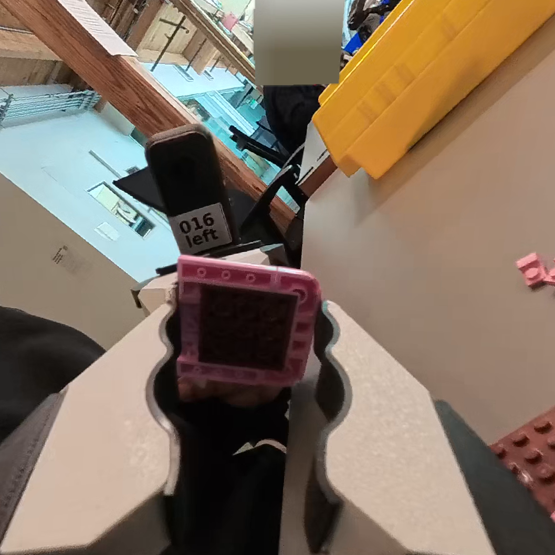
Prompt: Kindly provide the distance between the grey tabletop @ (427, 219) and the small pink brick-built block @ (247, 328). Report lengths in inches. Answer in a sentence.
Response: It's about 9.1 in.

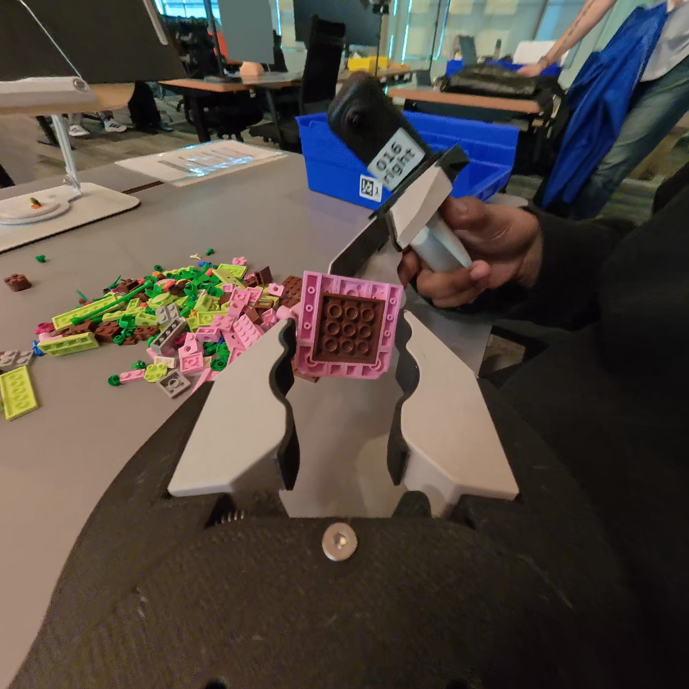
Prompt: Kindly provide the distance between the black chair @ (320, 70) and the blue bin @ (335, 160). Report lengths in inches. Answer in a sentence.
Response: It's about 79.3 in.

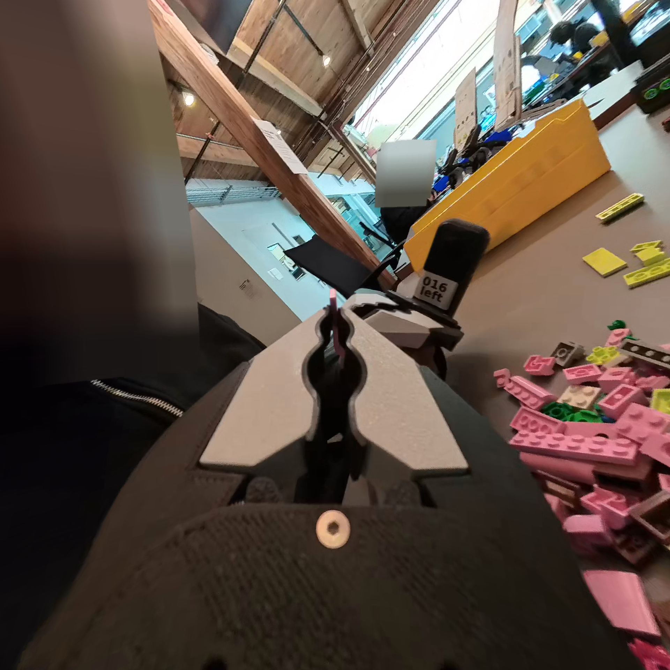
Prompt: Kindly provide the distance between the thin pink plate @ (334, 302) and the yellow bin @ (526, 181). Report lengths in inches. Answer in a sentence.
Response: It's about 17.3 in.

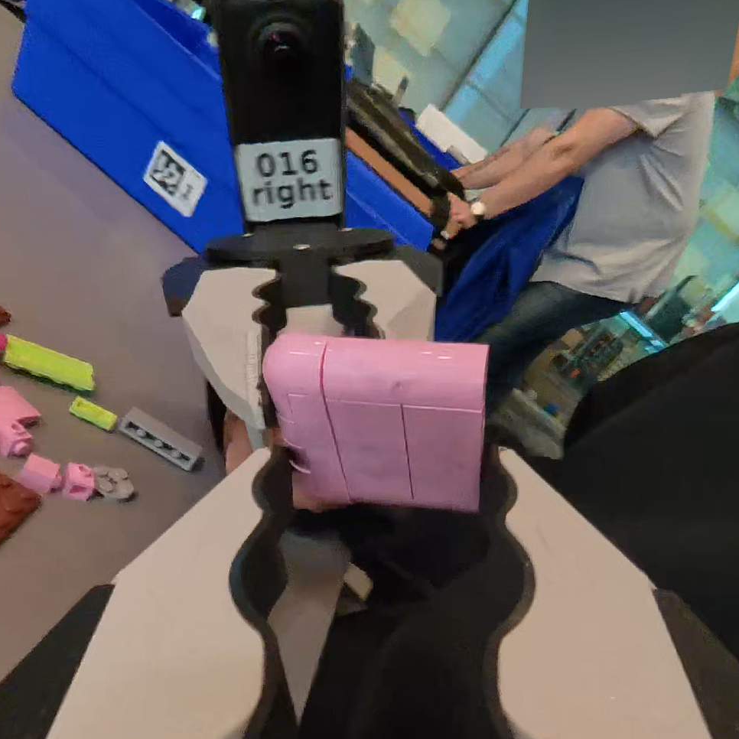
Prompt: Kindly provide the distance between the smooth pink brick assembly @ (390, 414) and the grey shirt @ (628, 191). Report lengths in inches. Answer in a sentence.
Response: It's about 75.9 in.

